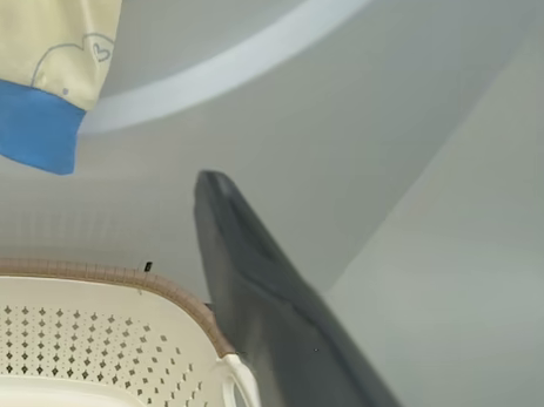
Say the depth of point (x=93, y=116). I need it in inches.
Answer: 12.4 inches.
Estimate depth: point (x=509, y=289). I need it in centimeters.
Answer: 66.7 centimeters.
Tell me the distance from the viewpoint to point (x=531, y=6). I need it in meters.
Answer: 0.308 meters.
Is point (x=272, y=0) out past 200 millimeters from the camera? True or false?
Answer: True.
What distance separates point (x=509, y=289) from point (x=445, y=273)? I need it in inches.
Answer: 2.4 inches.
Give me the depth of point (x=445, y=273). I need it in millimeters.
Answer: 653 millimeters.
